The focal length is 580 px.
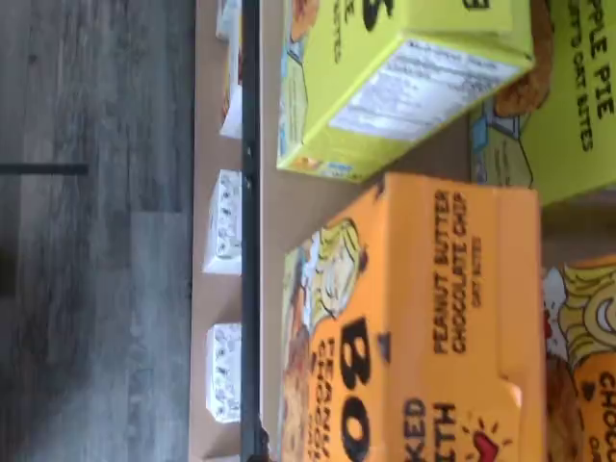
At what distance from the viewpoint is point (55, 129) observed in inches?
39.38

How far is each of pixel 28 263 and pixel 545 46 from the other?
0.890 metres

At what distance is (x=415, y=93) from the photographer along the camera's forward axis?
0.695ft

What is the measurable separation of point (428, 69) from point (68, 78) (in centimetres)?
98.0

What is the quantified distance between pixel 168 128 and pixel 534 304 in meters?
0.969

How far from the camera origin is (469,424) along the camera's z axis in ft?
0.513

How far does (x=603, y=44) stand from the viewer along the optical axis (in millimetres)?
248

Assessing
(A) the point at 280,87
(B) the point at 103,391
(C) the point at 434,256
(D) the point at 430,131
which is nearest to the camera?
(C) the point at 434,256

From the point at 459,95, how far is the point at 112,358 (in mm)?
870

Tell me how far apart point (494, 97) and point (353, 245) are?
180 mm

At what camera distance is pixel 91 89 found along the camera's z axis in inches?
40.57

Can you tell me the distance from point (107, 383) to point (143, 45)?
60.2cm

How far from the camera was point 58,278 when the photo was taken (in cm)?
95.5

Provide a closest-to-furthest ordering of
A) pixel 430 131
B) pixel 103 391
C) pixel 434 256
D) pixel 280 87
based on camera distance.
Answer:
pixel 434 256
pixel 430 131
pixel 280 87
pixel 103 391

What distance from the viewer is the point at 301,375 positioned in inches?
9.06

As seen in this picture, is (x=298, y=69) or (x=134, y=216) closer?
(x=298, y=69)

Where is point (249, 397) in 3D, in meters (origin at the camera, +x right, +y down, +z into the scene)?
(-0.036, 0.085, 0.318)

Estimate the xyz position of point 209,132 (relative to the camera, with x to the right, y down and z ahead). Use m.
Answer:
(-0.183, -0.187, 0.993)

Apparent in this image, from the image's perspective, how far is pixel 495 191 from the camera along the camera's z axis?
0.565 feet

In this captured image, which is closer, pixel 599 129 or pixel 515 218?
pixel 515 218

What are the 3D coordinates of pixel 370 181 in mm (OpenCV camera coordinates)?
(30, -34, 326)

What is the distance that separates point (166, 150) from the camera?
1.043 metres

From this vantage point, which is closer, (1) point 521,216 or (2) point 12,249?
(1) point 521,216
